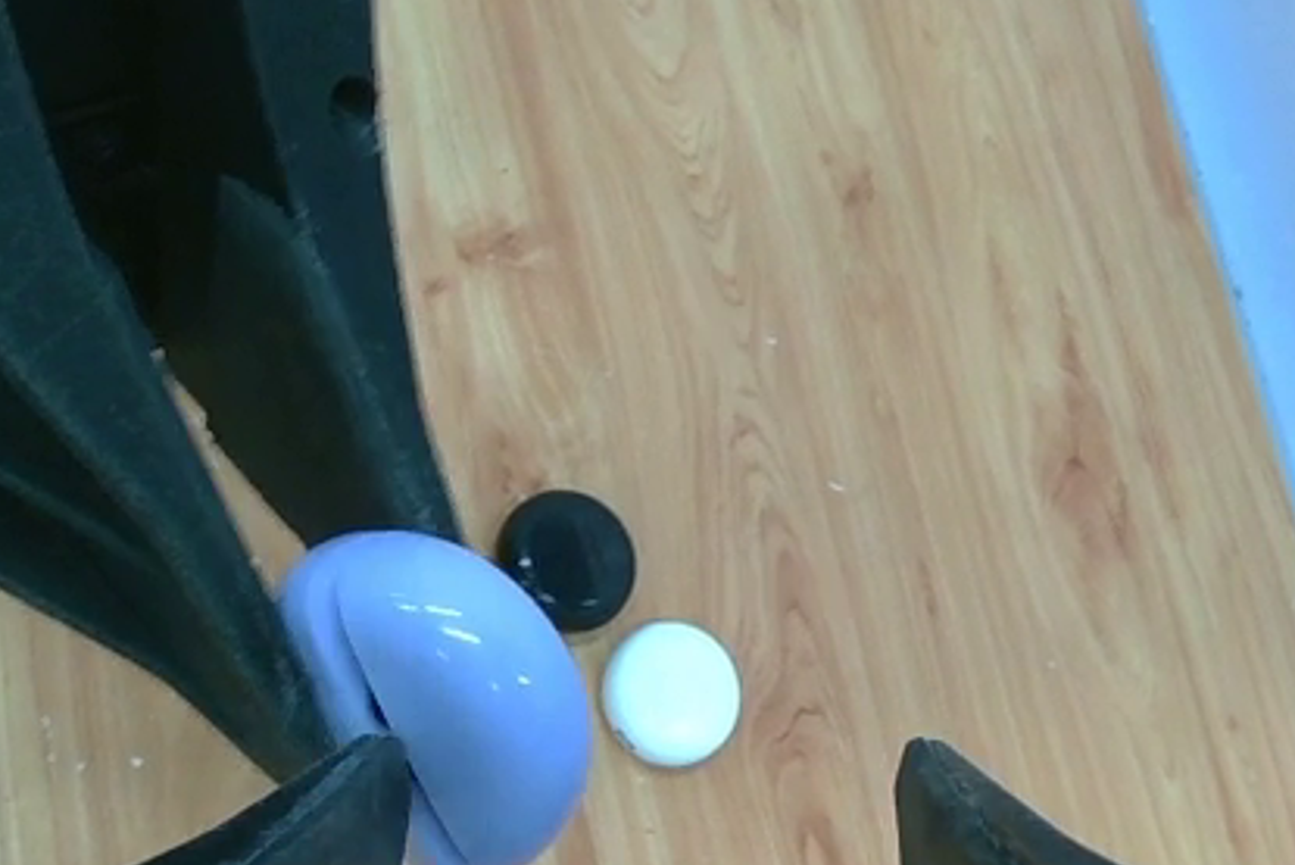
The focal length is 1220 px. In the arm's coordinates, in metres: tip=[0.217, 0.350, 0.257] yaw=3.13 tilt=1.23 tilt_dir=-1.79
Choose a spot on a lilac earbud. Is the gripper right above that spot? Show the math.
Lilac earbud: pixel (422, 647)
Spot straight below the gripper: (591, 789)
Offset right in the image ~ -0.026 m
Offset up in the image ~ 0.015 m
Image right, in the arm's axes = (cos(yaw), sin(yaw)) = (cos(3.13), sin(3.13)) = (-1.000, 0.012)
Image up, in the arm's axes = (-sin(yaw), cos(yaw)) = (-0.012, -1.000)
Move = offset right * image right + offset up * image up = -0.026 * (-1.000, 0.012) + 0.015 * (-0.012, -1.000) = (0.026, -0.015) m
Goal = tip + move = (0.217, 0.350) + (0.026, -0.015) = (0.243, 0.335) m
Length of the move = sqrt(0.026**2 + (-0.015)**2) = 0.030 m
Lined up (within 0.02 m)? 0.030 >= 0.02, so no
